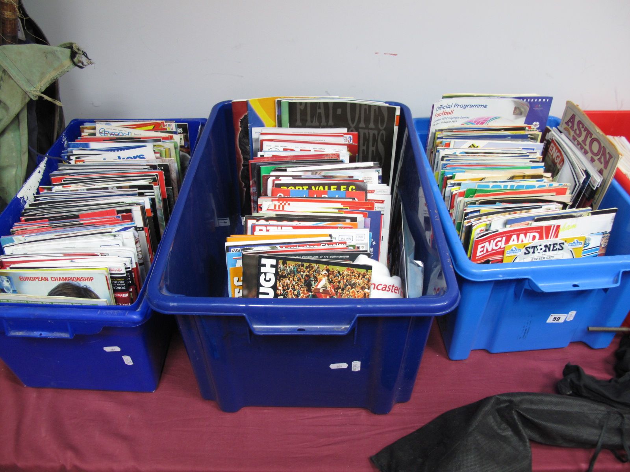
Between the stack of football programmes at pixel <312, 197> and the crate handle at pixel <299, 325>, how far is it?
About 0.324 meters
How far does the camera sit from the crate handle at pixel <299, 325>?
About 0.737 meters
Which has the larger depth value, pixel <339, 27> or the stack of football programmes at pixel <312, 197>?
Pixel <339, 27>
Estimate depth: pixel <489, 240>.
About 0.887 meters
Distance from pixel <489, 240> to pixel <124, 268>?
About 0.547 meters
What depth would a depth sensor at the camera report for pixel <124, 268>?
About 0.867 meters
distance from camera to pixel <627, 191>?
About 0.990 meters
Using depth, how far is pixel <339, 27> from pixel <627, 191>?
About 0.613 meters
